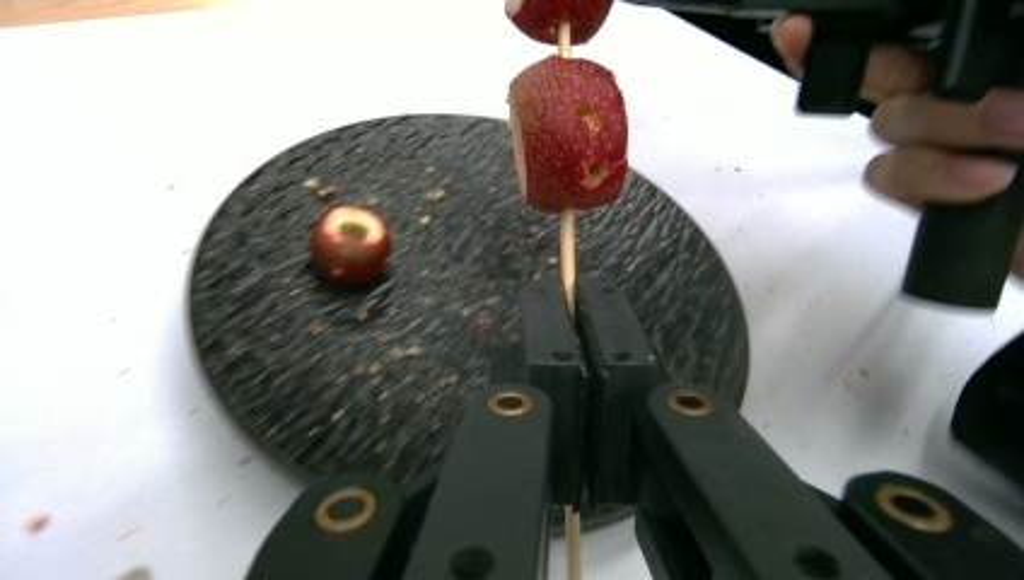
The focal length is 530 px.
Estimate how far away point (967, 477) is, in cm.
20.6
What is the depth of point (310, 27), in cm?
35.7
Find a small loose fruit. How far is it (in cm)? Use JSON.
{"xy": [351, 245], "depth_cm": 19.1}
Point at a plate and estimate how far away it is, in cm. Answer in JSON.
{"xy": [278, 399], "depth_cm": 15.5}
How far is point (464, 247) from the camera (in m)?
0.228
